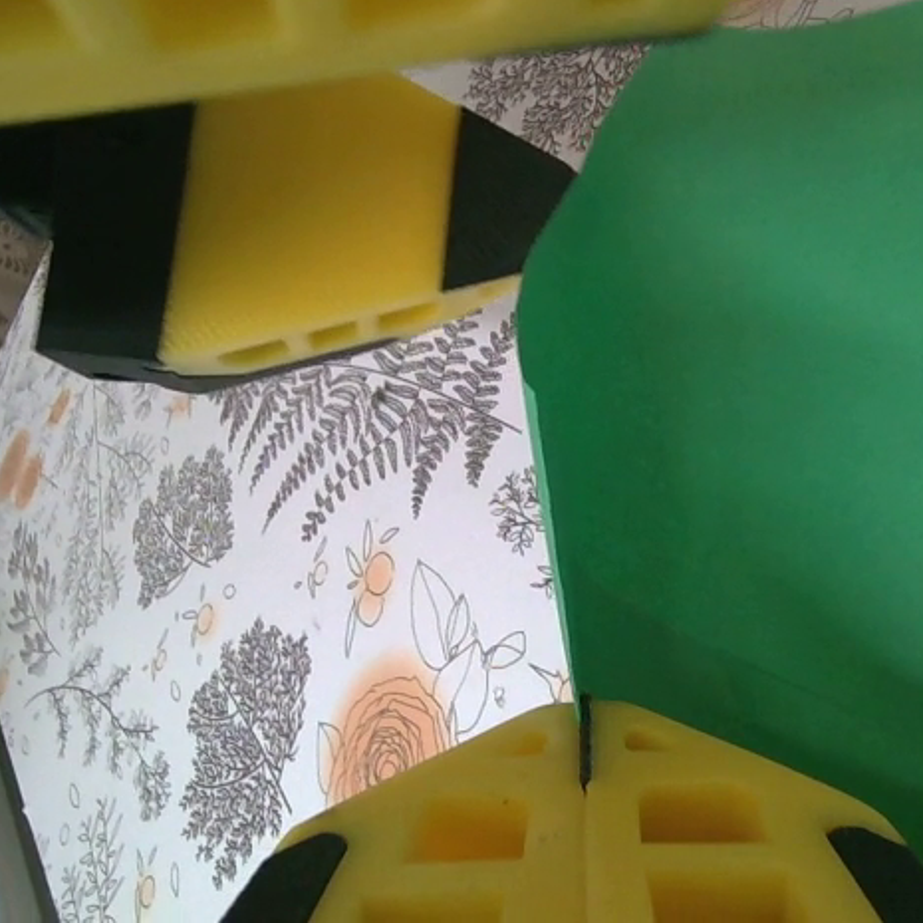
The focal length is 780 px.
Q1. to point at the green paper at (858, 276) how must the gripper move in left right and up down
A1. 1.6 inches right / 1.8 inches up

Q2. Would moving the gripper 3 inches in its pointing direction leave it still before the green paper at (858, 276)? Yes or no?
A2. No

